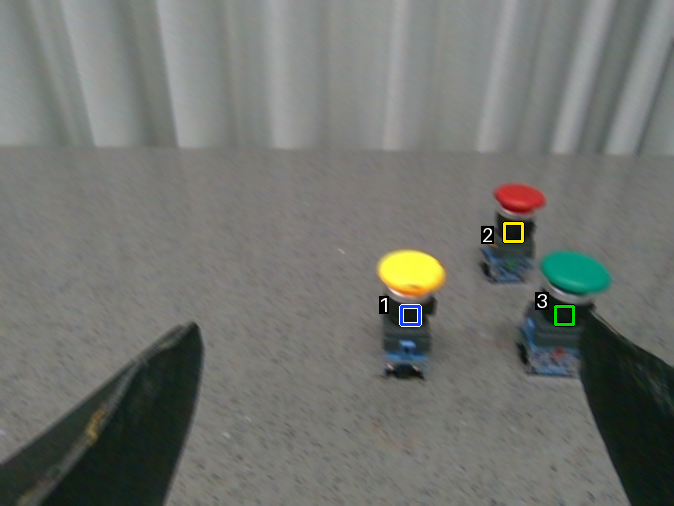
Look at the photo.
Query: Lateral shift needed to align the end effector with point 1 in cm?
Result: Right: 3 centimetres.
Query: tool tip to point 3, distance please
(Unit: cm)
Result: 21 centimetres.
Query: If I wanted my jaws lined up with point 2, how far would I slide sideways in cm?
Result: Right: 13 centimetres.
